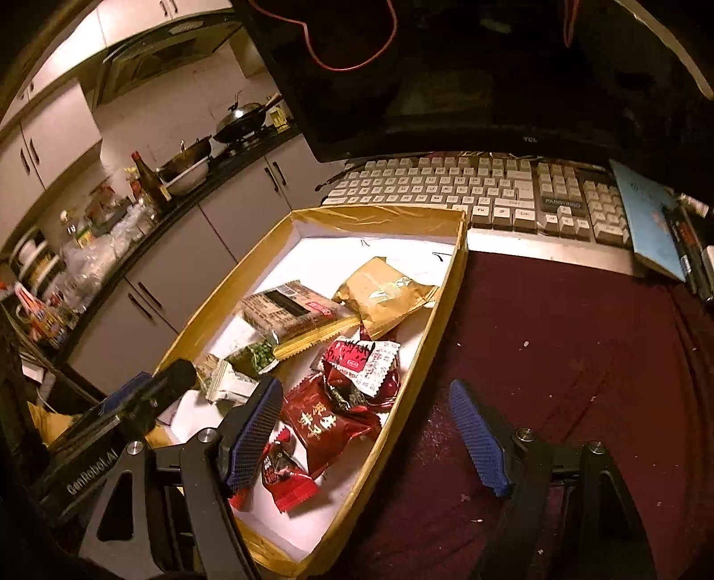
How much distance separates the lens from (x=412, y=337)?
0.21 meters

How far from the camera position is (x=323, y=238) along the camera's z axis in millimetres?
349

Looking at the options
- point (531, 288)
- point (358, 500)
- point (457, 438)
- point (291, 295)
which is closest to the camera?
point (358, 500)

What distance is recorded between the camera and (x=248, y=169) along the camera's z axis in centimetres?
98.2

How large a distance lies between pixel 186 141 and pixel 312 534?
1696 mm

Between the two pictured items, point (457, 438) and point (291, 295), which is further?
point (291, 295)

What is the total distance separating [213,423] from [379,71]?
45.4cm

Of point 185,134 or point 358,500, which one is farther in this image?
point 185,134

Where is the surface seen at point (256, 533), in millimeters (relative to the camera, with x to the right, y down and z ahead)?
(-75, 157, 132)

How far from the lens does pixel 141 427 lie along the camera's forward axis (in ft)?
0.28

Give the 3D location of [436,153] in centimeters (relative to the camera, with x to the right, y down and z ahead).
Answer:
(10.4, -22.2, 34.3)

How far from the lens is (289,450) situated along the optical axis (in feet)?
0.56

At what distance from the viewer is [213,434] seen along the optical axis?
2.83 inches

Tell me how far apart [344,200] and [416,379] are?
279 mm

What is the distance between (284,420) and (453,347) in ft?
0.45

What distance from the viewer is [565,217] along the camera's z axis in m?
0.22

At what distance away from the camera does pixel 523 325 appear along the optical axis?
0.627 feet

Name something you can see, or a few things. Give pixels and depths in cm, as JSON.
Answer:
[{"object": "brown striped bar", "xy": [286, 308], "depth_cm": 22.5}, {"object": "dark red packet", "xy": [328, 424], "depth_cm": 15.1}, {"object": "tan pouch", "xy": [384, 290], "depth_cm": 21.2}, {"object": "maroon cloth", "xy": [580, 357], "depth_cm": 15.6}, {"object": "red-and-white packet", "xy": [362, 362], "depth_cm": 18.8}, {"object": "pale keyboard", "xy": [482, 192], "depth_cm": 27.7}]
